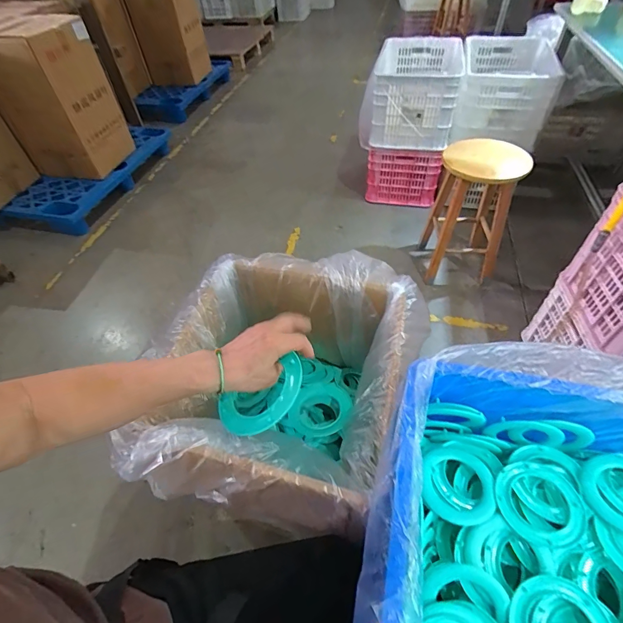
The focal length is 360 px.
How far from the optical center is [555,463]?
0.53 m

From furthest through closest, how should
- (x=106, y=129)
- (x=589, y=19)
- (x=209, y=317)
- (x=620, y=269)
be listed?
(x=106, y=129) > (x=589, y=19) > (x=620, y=269) > (x=209, y=317)

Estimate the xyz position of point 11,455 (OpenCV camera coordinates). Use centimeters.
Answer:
(-24.9, 12.0, 30.0)

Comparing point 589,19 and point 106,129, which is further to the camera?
point 106,129

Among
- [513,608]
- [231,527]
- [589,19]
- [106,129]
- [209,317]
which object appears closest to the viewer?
[513,608]

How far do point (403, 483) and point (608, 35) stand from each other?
6.145 ft

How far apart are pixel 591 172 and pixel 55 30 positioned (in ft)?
8.54

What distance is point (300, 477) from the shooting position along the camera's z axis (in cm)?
47.9

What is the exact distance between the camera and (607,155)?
6.198ft

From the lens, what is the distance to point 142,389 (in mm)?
350

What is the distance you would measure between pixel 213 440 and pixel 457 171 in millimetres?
1132

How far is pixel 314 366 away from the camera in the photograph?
0.89 metres

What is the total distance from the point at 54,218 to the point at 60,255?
20.1cm

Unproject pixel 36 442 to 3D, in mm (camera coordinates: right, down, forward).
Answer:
(-253, 120, 333)

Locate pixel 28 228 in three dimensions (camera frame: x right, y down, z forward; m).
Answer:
(-1.428, -0.417, 1.818)

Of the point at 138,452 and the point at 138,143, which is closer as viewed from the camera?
the point at 138,452

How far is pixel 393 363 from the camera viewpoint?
22.84 inches

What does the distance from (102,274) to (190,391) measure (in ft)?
5.09

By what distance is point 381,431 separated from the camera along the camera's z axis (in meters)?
0.52

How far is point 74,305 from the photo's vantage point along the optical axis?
5.002 feet

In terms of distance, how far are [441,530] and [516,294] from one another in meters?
1.15

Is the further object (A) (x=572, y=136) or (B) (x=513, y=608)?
(A) (x=572, y=136)

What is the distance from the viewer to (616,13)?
1339 mm
